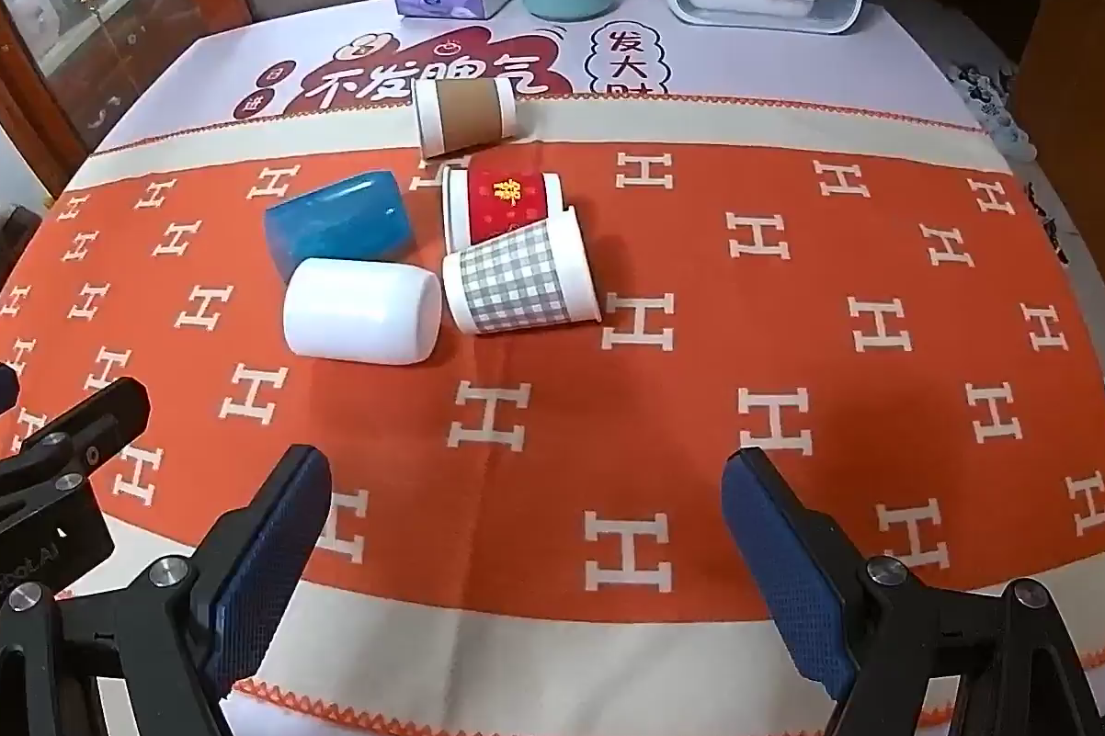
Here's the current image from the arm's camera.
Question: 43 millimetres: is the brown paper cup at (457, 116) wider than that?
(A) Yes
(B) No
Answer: (A)

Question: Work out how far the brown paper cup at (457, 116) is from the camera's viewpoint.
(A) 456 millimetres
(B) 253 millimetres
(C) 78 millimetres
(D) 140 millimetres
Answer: (A)

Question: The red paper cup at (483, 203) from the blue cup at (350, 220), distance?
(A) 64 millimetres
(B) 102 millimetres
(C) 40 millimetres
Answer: (B)

